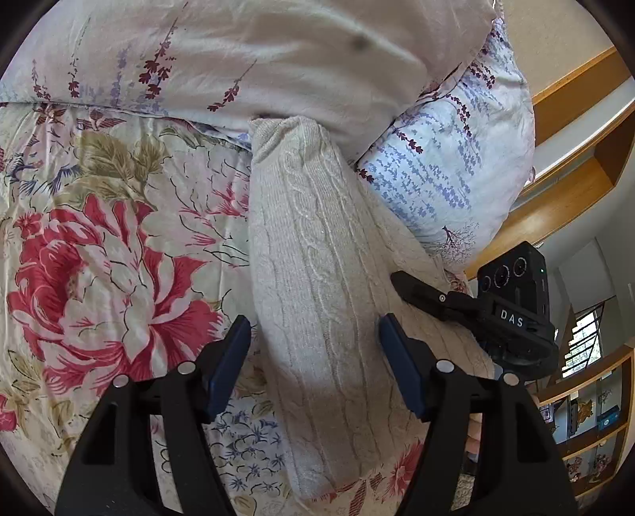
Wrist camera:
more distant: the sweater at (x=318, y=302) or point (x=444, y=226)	point (x=444, y=226)
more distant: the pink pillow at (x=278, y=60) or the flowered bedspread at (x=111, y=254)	pink pillow
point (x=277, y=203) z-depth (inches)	5.6
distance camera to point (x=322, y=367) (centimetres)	10.7
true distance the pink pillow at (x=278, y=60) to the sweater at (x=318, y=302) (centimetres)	15.2
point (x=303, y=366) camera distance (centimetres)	10.8
